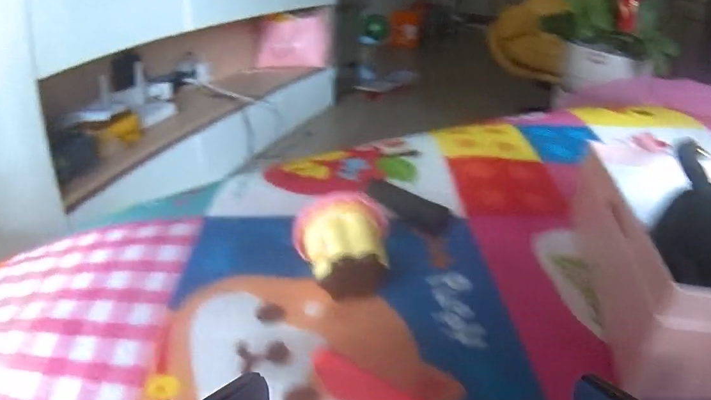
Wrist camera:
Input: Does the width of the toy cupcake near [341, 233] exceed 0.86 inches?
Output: yes
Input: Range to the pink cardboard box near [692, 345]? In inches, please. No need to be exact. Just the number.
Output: 8
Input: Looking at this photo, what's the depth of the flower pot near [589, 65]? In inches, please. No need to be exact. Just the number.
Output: 44
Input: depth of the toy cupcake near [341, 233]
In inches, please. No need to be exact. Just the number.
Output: 10
